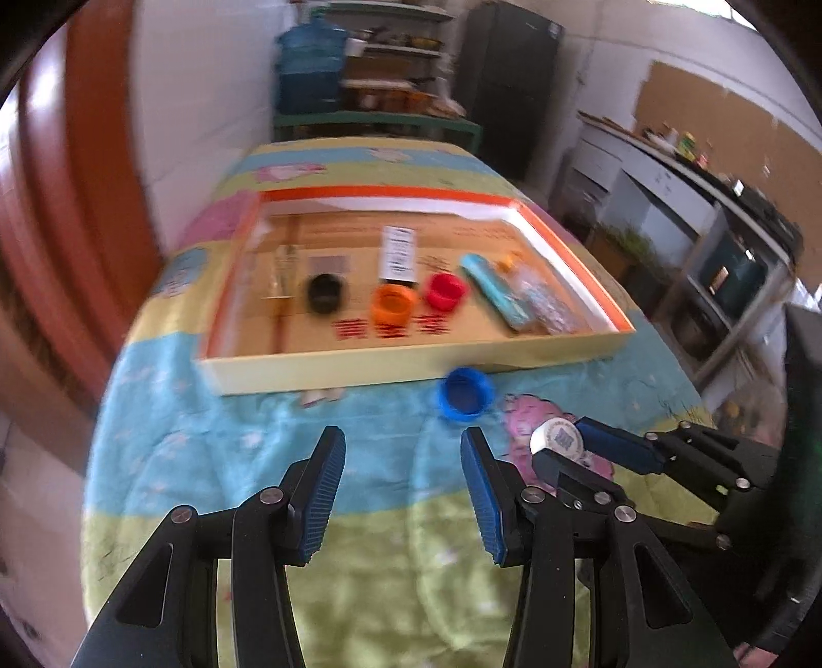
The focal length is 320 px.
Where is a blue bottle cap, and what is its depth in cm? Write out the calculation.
Pixel: (466, 390)
Opposite edges: (446, 376), (481, 413)
Size in the image = sqrt((481 - 446)**2 + (413 - 376)**2) = 51 px
Physical size ~ 2.9 cm
Distance = focal length * physical size / size in the image = 320 * 2.9 / 51 = 18.2 cm
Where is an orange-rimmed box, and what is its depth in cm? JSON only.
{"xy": [463, 219], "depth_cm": 34.4}
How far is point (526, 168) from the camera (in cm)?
208.1
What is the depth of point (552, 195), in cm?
166.7
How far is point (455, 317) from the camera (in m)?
0.228
